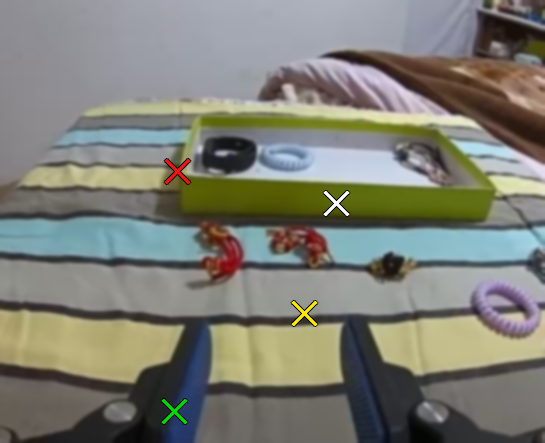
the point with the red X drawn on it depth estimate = 15.9 inches
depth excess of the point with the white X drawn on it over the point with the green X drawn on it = 10.4 inches
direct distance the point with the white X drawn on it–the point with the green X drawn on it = 11.0 inches
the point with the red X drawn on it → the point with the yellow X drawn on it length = 8.3 inches
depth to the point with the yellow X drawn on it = 10.2 inches
